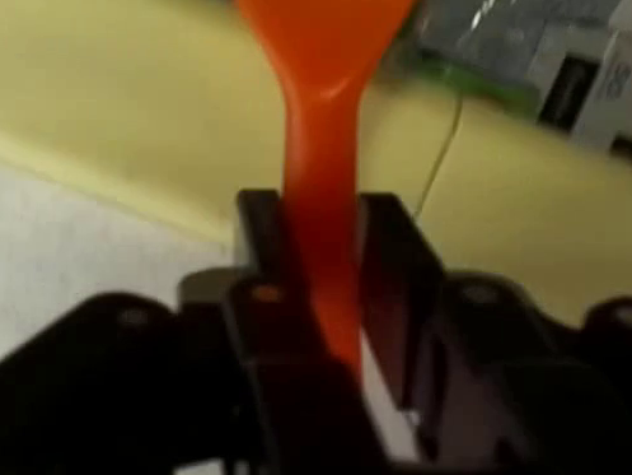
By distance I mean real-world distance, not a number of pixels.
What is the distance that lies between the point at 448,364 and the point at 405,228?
37 millimetres

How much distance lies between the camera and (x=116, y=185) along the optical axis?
8.65 inches

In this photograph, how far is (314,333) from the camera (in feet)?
0.402

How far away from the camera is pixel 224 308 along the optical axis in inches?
5.02

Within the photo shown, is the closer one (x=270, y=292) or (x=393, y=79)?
(x=270, y=292)

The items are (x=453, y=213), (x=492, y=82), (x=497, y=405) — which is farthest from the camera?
(x=492, y=82)

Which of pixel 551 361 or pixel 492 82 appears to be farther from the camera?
pixel 492 82

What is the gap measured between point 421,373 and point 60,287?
0.397ft

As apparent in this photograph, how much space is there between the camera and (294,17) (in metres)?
0.164

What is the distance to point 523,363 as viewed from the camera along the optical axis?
11.2 centimetres

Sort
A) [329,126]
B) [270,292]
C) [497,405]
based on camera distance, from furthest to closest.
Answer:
[329,126], [270,292], [497,405]

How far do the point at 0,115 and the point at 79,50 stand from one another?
24 millimetres

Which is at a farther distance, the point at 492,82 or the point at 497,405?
the point at 492,82

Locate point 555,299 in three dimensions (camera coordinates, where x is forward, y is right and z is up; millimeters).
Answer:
(247, 57, -15)

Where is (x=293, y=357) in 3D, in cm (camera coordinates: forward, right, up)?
(10.9, -0.3, -1.4)

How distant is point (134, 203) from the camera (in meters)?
0.222

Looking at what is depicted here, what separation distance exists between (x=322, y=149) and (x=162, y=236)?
77mm

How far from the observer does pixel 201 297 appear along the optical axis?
0.450ft

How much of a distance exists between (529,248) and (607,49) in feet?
0.560

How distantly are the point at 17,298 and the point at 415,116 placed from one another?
0.108m

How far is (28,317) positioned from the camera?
23.1 cm

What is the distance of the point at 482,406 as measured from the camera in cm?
11.0

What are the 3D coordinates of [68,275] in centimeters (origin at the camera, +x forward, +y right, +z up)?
(22.9, -6.2, -1.0)
